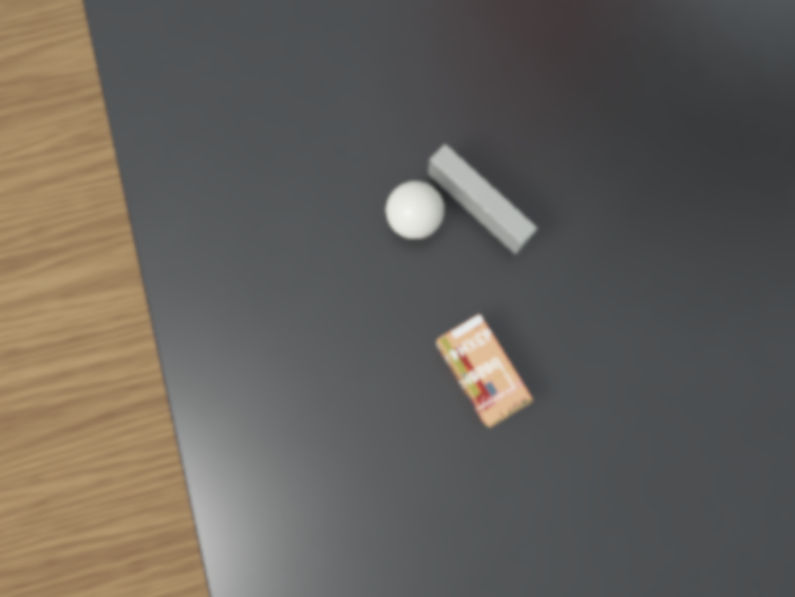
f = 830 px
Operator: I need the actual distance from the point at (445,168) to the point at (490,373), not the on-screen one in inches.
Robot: 6.1 inches
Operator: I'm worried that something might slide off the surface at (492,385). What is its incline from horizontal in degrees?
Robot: 0°
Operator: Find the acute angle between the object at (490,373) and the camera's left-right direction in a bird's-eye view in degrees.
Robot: 59°
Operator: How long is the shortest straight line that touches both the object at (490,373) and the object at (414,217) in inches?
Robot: 2.8 inches
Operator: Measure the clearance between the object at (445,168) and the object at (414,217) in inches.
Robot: 0.5 inches
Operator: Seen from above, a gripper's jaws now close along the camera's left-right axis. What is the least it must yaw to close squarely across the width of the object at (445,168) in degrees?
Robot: 48°
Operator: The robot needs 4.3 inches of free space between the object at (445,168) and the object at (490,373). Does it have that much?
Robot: no
